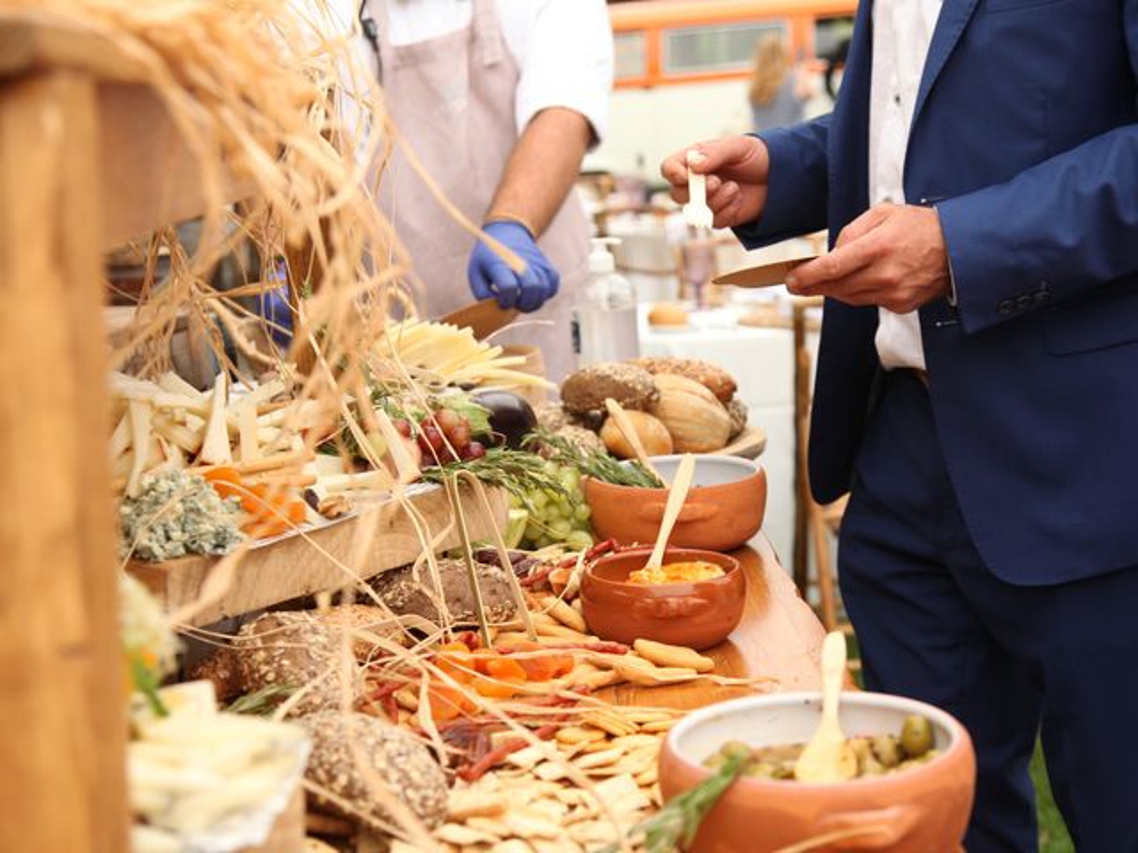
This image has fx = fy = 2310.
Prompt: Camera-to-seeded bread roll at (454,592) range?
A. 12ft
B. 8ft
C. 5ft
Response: B

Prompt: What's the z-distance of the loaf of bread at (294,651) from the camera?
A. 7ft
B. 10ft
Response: A

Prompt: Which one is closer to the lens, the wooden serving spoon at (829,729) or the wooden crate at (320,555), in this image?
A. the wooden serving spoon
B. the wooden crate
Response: A

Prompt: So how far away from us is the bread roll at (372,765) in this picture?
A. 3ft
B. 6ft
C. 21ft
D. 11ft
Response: B

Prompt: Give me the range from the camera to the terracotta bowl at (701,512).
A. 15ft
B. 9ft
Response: B

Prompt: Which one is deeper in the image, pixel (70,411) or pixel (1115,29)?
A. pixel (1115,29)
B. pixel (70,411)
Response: A

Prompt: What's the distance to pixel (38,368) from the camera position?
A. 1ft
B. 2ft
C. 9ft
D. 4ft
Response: D

